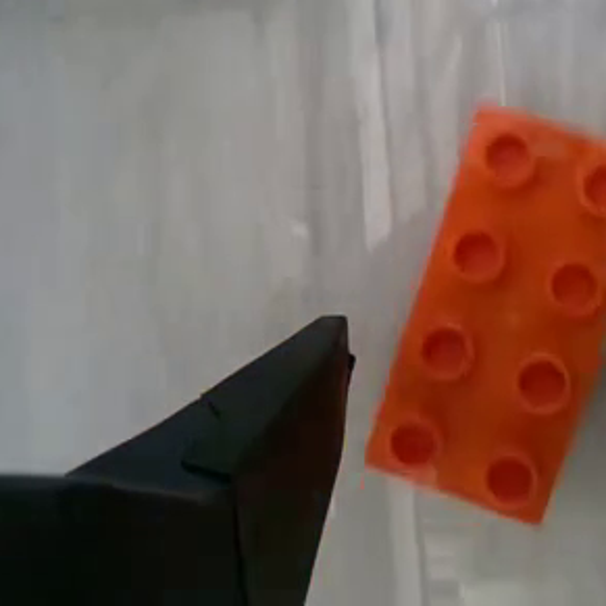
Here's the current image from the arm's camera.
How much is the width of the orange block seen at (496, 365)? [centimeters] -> About 2.8cm
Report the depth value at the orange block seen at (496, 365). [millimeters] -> About 103mm
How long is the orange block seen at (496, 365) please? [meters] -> About 0.058m
